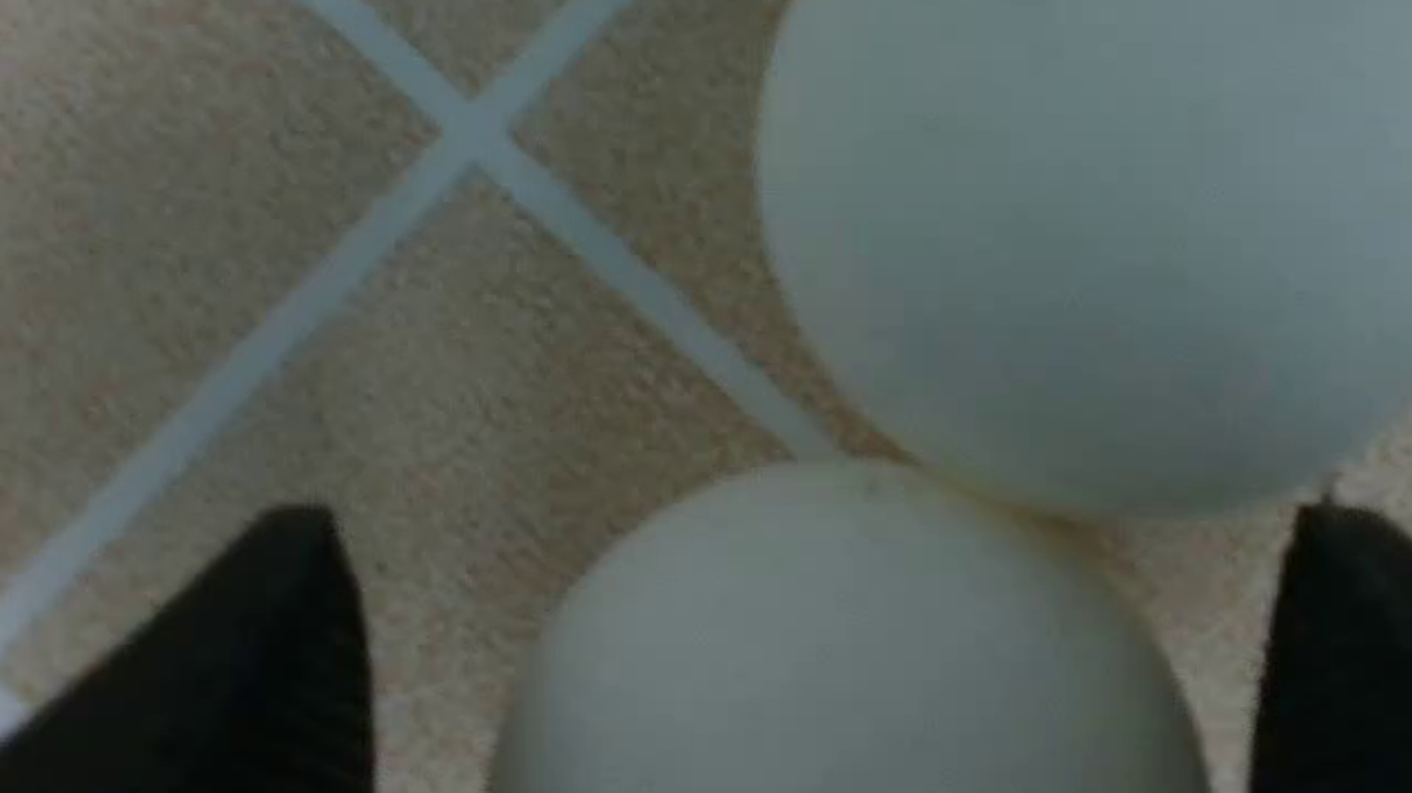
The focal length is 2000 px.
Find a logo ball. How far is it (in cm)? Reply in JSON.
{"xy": [852, 709], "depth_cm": 9.2}
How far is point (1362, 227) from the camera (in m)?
0.096
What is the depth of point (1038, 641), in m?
0.096
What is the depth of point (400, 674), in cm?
12.7
